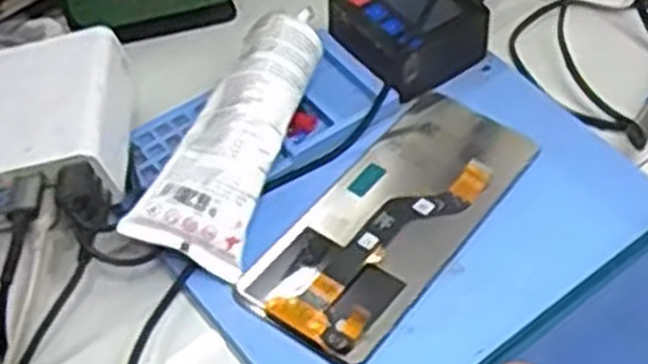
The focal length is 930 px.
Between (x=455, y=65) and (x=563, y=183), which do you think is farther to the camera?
(x=455, y=65)

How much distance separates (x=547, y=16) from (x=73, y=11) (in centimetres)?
26.6

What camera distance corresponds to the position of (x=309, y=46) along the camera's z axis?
0.477m

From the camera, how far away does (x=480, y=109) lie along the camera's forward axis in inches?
19.50

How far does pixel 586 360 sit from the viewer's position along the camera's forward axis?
394 mm

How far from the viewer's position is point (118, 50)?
1.554ft

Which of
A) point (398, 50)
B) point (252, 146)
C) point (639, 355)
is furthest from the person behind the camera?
point (398, 50)

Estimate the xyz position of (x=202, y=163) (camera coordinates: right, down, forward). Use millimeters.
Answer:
(-55, -8, 436)

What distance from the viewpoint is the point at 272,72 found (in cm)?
45.9

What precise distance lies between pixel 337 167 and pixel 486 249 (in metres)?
0.089

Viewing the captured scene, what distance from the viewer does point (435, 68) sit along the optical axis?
1.649 feet

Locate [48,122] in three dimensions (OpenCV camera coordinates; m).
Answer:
(-0.123, -0.027, 0.438)

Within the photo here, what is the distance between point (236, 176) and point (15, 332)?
0.115m

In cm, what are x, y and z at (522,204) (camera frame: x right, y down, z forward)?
(9.8, 1.1, 45.3)

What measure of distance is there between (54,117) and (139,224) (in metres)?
0.065

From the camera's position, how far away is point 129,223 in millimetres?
423

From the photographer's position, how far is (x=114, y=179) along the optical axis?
1.441 ft

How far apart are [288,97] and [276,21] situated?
4.4 cm

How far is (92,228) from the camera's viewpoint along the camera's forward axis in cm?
42.2

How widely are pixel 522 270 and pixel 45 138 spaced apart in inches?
8.82

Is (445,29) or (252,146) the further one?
(445,29)

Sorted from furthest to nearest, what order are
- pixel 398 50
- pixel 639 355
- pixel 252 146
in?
1. pixel 398 50
2. pixel 252 146
3. pixel 639 355

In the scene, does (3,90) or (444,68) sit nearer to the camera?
(3,90)
